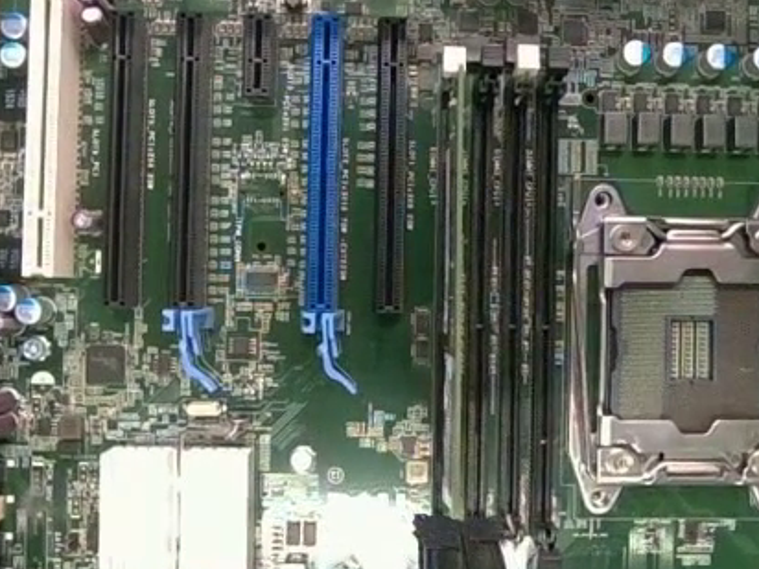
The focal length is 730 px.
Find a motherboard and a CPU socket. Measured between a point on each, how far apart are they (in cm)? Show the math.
Motherboard: pixel (502, 201), depth ≈ 22.9 cm
CPU socket: pixel (693, 376), depth ≈ 22.9 cm
Difference in the image plane ≈ 8.2 cm
Depth difference = 22.9 - 22.9 = 0.0 cm
Total distance = sqrt(difference in the image plane^2 + depth difference^2) = sqrt(8.2^2 + 0.0^2) = 8.2 cm
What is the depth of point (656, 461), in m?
0.23
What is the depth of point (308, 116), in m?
0.23
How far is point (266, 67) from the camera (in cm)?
22.0
